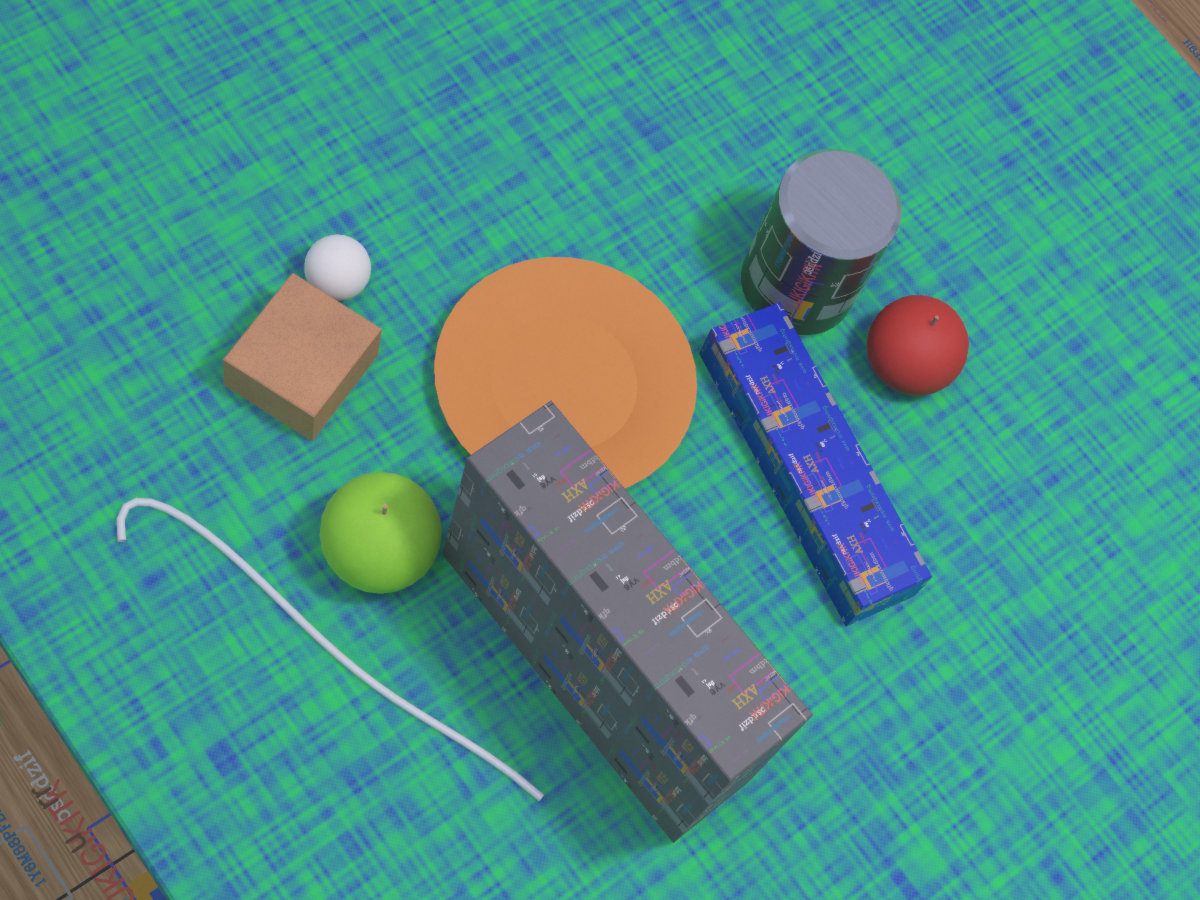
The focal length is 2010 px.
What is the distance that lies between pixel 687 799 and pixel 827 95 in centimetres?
51.4

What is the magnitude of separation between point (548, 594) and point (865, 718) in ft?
0.760

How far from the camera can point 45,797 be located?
190.4cm

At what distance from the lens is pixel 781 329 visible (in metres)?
1.218

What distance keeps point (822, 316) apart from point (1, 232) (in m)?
0.499

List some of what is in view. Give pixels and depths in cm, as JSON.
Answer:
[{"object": "box", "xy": [814, 464], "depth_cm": 118.7}]

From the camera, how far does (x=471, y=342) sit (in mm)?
1211

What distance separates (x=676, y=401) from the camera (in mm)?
1216

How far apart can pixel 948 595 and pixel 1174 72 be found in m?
0.435

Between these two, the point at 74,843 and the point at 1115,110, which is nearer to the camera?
the point at 1115,110

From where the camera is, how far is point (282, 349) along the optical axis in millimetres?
1161

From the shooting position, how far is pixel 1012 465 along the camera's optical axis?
4.099 feet

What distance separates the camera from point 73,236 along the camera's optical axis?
1.209m

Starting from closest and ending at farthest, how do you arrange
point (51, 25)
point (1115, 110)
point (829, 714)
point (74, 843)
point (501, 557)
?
point (501, 557), point (829, 714), point (51, 25), point (1115, 110), point (74, 843)

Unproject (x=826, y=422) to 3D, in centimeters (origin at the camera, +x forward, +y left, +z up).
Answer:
(119.9, -13.5, 1.6)

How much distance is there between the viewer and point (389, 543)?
43.39 inches

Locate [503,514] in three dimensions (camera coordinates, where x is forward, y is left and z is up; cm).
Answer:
(103.6, 5.0, -3.3)

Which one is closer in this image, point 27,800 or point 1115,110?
point 1115,110
